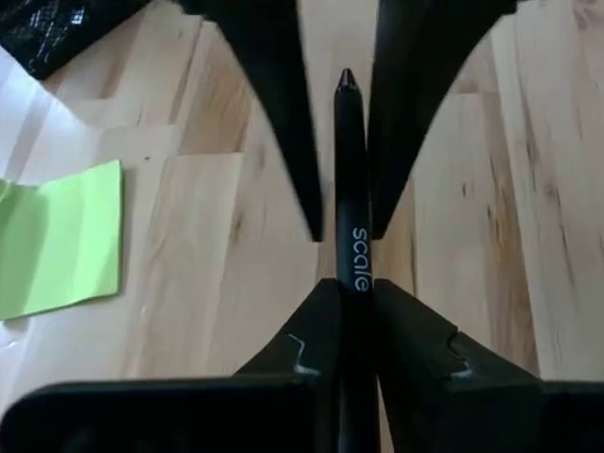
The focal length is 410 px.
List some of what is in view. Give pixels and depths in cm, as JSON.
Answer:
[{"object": "black pen", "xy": [346, 189], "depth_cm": 10.9}]

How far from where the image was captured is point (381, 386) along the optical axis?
0.294 ft

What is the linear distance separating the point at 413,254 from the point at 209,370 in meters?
0.101

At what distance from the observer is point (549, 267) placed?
0.162 m

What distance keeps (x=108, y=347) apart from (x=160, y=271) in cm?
4.1

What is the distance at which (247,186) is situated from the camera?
211 mm

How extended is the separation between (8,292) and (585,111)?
0.299 meters

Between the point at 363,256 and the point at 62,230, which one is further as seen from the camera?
the point at 62,230

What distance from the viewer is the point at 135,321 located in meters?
0.193

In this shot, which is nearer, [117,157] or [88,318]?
[88,318]

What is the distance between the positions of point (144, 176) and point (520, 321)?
199mm

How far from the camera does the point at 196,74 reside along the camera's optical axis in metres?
0.254

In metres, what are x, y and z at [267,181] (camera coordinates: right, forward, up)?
(-0.017, 0.210, 0.023)

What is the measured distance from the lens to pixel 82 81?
27.4 centimetres

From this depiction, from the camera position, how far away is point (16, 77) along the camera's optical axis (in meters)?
0.290

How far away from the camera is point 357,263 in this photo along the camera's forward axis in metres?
0.099

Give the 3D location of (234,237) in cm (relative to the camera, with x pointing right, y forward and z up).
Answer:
(-3.2, 20.0, -0.5)

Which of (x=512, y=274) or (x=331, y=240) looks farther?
(x=331, y=240)
